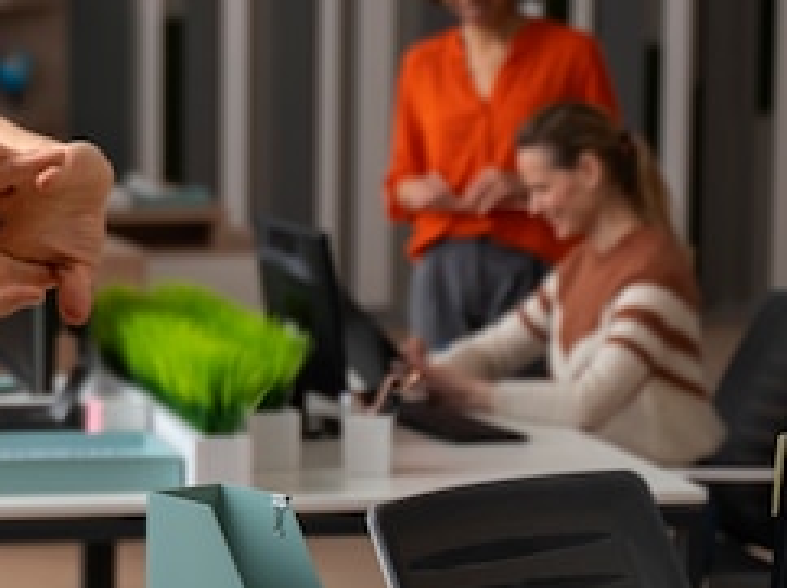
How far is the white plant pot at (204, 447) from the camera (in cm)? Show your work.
Endpoints: (152, 430), (253, 464)
Real size: about 16.5 cm
Apparent size = sqrt((253 - 152)^2 + (464 - 430)^2) = 107 px
Focal length: about 2970 px
Depth = focal length * real size / apparent size = 2970 * 16.5 / 107 = 458.0 cm
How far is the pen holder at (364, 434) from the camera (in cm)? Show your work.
Endpoints: (352, 400), (352, 477)
Real size: about 12.3 cm
Apparent size = 477 - 400 = 77 px
Depth = focal length * real size / apparent size = 2970 * 12.3 / 77 = 474.4 cm
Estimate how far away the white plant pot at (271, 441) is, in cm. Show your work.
Endpoints: (278, 408), (278, 475)
Real size: about 10.6 cm
Apparent size = 475 - 408 = 67 px
Depth = focal length * real size / apparent size = 2970 * 10.6 / 67 = 469.9 cm
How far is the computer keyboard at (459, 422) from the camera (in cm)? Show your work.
Endpoints: (397, 403), (523, 441)
Real size: about 22.8 cm
Apparent size = sqrt((523 - 397)^2 + (441 - 403)^2) = 132 px
Depth = focal length * real size / apparent size = 2970 * 22.8 / 132 = 513.0 cm
